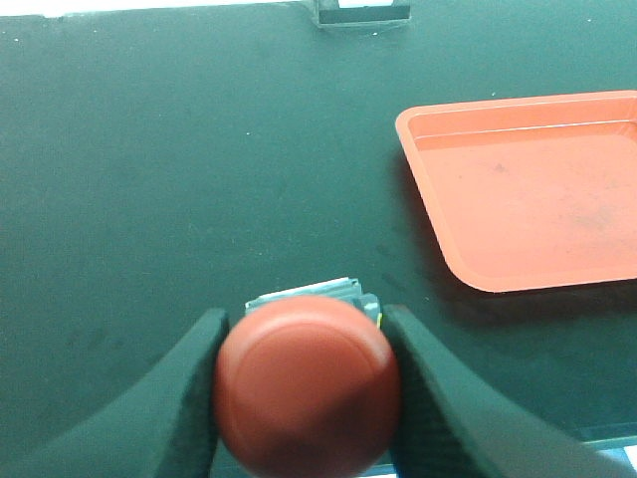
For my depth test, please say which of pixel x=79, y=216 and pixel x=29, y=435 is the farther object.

pixel x=79, y=216

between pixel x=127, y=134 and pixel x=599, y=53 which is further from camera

pixel x=599, y=53

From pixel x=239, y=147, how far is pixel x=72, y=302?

25 centimetres

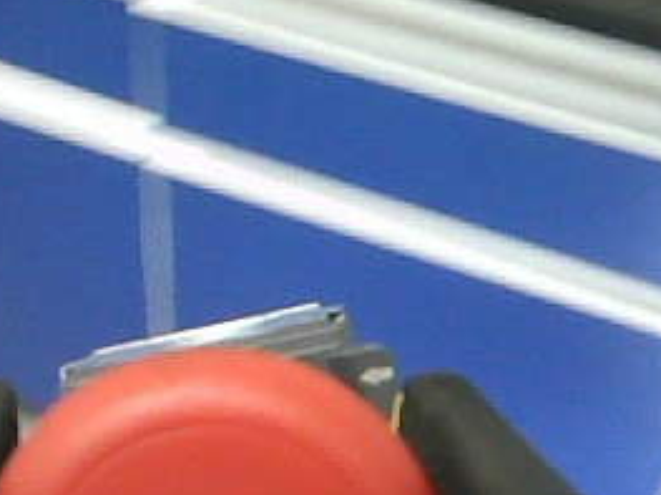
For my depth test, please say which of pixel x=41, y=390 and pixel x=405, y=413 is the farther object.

pixel x=41, y=390

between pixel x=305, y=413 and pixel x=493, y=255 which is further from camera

pixel x=493, y=255

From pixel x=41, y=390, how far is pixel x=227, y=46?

56 centimetres

